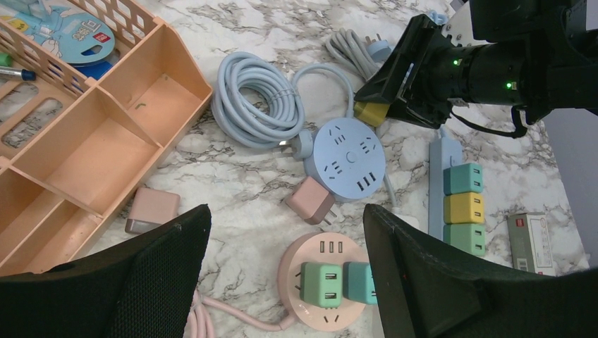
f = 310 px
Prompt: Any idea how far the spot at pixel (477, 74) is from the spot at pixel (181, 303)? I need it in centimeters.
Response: 30.2

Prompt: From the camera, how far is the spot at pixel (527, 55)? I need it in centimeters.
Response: 24.3

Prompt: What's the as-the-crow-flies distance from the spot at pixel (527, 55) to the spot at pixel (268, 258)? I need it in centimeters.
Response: 31.2

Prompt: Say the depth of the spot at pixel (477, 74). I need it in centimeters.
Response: 28.1

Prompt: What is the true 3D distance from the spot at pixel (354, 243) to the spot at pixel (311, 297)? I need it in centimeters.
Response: 9.4

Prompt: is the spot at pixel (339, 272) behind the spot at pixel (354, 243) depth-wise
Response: no

